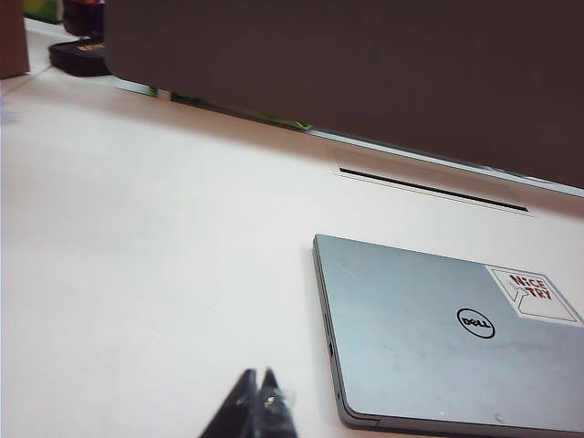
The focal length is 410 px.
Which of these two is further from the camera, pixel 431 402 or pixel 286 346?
pixel 286 346

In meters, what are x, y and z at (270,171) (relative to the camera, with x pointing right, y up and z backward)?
(-0.045, 0.076, -0.638)

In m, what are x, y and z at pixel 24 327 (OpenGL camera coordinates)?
(-0.210, -0.082, -0.316)

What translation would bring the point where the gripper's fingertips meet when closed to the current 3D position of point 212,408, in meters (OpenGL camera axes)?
(-0.055, -0.099, -0.209)

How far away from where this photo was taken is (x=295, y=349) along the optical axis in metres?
0.368

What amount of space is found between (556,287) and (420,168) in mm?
349

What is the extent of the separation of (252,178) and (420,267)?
0.877 ft

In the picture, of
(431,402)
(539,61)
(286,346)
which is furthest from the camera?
(539,61)

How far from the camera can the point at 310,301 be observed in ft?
1.386

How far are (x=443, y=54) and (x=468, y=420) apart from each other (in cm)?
61.3

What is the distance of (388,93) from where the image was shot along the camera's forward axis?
2.515ft

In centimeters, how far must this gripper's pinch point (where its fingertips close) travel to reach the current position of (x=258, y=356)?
26.9

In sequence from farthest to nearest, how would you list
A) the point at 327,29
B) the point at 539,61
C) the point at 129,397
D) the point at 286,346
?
the point at 539,61 → the point at 327,29 → the point at 286,346 → the point at 129,397

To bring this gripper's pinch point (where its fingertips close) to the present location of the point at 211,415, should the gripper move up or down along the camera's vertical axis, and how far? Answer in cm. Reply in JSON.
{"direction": "down", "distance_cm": 10.2}

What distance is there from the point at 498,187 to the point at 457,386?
591 millimetres

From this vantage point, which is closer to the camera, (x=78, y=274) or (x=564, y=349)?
(x=78, y=274)

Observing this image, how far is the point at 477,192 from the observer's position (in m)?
0.792

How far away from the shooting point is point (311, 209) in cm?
57.6

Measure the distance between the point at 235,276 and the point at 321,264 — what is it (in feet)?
0.304

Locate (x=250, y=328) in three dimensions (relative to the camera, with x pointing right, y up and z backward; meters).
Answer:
(-0.044, -0.097, -0.373)

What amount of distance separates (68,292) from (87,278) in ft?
0.068

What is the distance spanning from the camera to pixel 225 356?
34.2cm

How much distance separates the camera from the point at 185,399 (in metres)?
0.303

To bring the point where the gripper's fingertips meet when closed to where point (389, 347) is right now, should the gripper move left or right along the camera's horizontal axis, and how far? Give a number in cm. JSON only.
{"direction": "right", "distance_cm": 8.9}

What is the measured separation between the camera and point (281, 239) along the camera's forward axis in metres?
0.497

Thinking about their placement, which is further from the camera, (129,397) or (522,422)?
(522,422)

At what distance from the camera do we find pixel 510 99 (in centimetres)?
78.3
